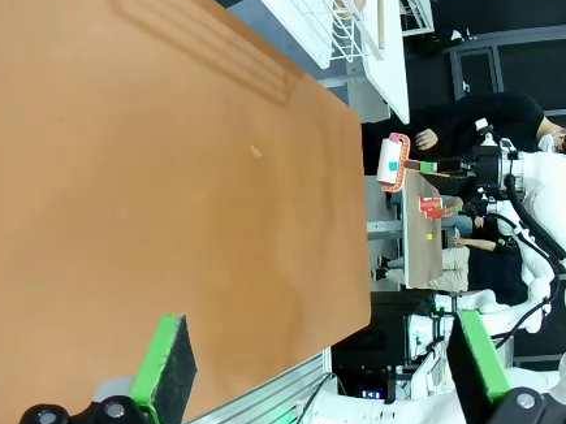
**The surface at (x=91, y=210) and the surface at (x=211, y=302): distance? [cm] Format: JSON**
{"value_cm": 23.4}

**What's the range from the camera to the surface at (x=415, y=364)? [cm] Format: JSON**
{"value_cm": 199.3}

**When you look at this photo, can you tell me which of the two, the surface at (x=91, y=210) or the surface at (x=169, y=221), is positioned farther away from the camera that took it? Format: JSON**
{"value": "surface at (x=169, y=221)"}

**Along the viewing direction, how far away is the surface at (x=181, y=312)? [cm] Format: JSON**
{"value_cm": 56.5}

**Depth reading at the surface at (x=146, y=337)? [cm] Format: JSON**
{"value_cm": 50.4}

**What's the distance to the surface at (x=435, y=275) from the camera position? [cm] Format: JSON**
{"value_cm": 242.1}

**Checking: how far is the surface at (x=211, y=302) from my camera right now? [cm] Format: JSON**
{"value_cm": 62.5}

